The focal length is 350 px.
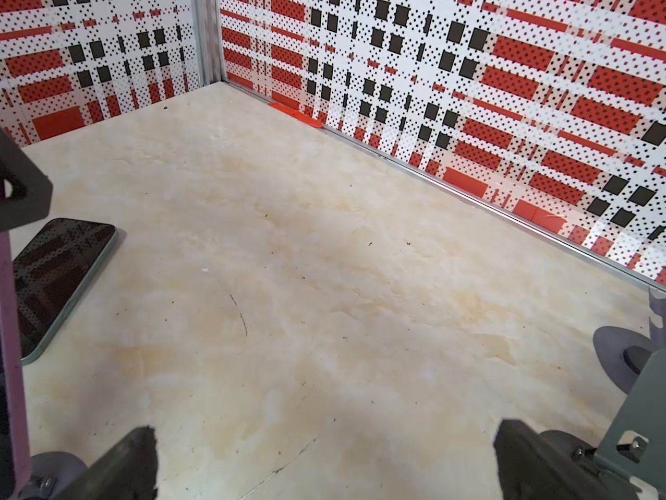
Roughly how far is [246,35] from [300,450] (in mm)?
651

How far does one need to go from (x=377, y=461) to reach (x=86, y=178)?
0.44m

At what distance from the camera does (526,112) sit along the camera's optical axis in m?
0.47

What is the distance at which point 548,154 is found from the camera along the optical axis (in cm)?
48.2

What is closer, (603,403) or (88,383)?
(88,383)

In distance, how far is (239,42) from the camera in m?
0.66

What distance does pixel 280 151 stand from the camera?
527 millimetres

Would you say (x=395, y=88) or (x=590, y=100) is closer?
(x=590, y=100)

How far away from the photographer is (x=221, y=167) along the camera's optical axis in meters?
0.48

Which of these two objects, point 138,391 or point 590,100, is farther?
point 590,100

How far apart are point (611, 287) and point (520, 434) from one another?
44.1cm

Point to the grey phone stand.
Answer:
(59,476)

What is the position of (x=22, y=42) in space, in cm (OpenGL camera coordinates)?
(-41.3, 25.7, -45.8)

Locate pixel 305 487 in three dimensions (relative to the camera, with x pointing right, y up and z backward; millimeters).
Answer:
(-19, -153, -239)

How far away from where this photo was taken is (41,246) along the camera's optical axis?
1.098 ft

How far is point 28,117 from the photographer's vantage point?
500 mm

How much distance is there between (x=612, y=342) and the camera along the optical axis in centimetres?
36.3

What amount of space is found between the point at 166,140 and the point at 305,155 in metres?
0.20
